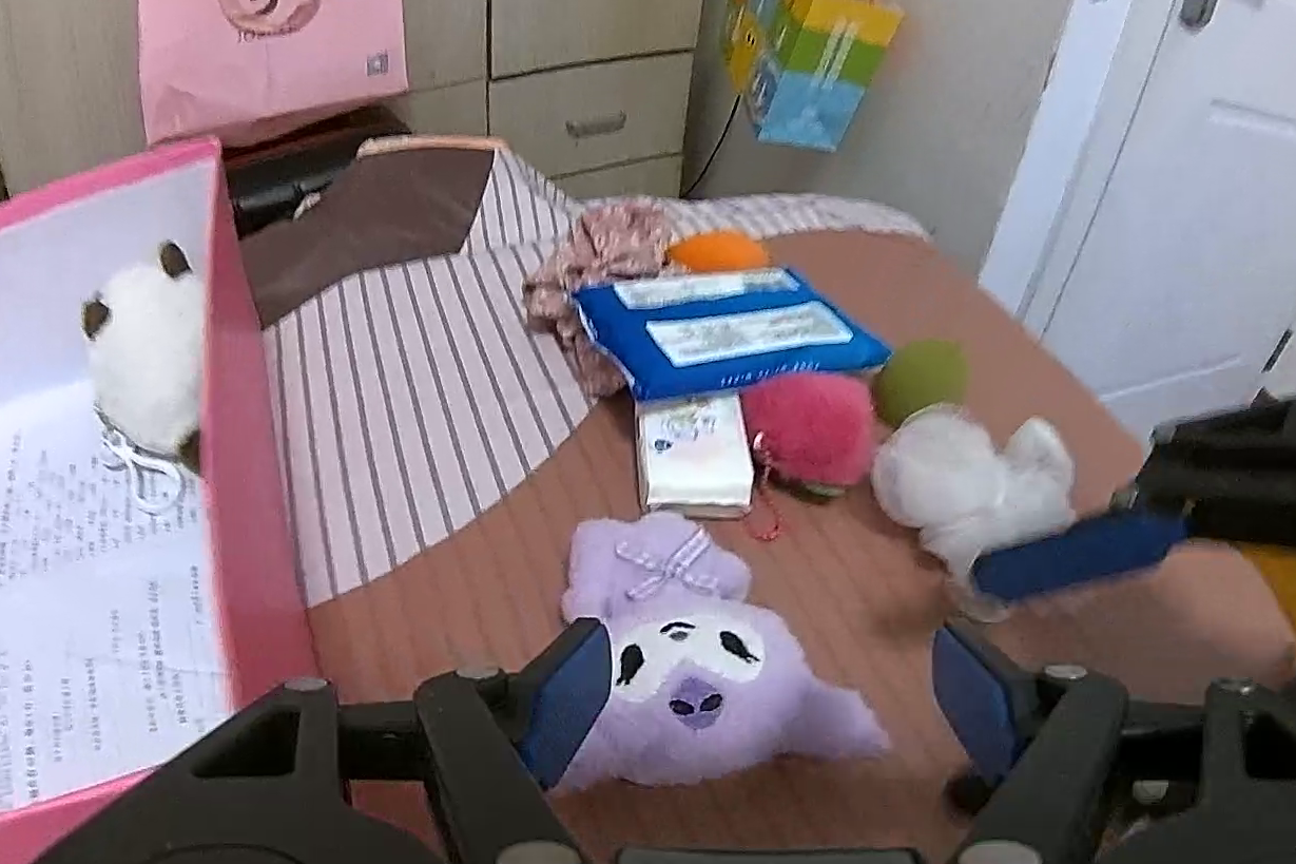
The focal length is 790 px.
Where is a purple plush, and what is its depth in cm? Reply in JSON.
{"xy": [693, 666], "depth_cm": 22.5}
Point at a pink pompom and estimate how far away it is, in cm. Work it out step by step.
Position in the image: (814, 434)
Edge pixels: (801, 373), (825, 500)
Apparent span = sqrt((825 - 801)^2 + (500 - 373)^2) = 129 px
Real span ≈ 5.2 cm
Distance = focal length * real span / apparent span = 790 * 5.2 / 129 = 31.8 cm
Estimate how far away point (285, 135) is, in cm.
74.3
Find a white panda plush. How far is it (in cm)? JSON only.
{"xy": [150, 360], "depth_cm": 24.2}
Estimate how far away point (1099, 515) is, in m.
0.198
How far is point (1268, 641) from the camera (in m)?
0.311
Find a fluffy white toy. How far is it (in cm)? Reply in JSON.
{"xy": [967, 476], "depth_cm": 28.9}
